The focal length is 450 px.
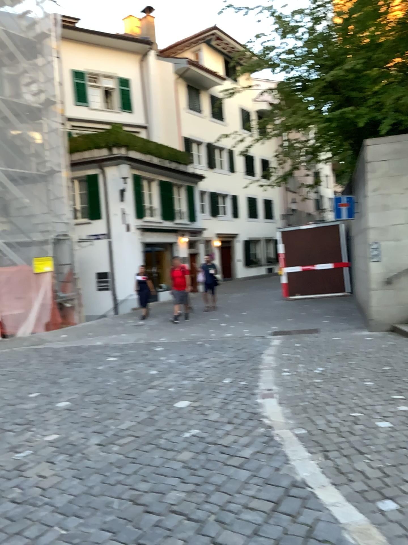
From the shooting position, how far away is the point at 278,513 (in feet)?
8.39

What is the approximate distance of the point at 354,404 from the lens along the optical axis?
4.19m

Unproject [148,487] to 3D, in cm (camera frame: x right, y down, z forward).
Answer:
(-35, 142, 293)

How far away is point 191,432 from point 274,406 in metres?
0.95

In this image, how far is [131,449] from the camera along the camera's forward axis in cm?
357

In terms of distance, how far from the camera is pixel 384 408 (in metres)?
4.00

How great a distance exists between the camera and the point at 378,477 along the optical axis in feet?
9.28

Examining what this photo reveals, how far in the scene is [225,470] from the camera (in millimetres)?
3111

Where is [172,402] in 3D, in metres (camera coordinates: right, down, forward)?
(-0.32, 1.41, 4.74)

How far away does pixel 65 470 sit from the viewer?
128 inches

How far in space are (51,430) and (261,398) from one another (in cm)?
206

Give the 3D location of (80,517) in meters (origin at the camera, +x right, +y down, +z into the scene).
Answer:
(-0.71, 1.45, 2.63)

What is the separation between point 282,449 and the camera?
340 centimetres

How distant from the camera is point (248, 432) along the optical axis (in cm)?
380
